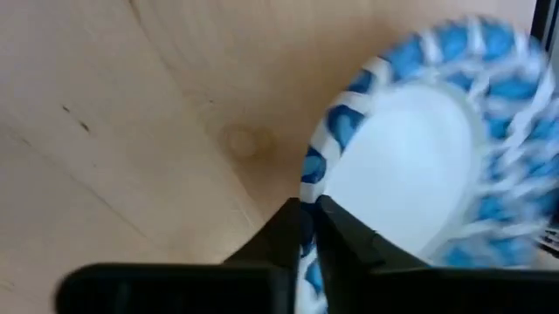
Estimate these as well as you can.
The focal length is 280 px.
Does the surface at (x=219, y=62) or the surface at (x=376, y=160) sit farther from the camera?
The surface at (x=376, y=160) is farther.
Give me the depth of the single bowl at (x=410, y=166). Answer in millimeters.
The single bowl at (x=410, y=166) sits about 150 mm away.
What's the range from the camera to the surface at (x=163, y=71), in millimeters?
It's about 98 mm away.
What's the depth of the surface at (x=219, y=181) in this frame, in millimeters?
It's roughly 131 mm from the lens.
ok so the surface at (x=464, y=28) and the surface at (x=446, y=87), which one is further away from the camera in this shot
The more distant is the surface at (x=446, y=87).
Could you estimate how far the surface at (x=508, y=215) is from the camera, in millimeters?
Its depth is about 166 mm.
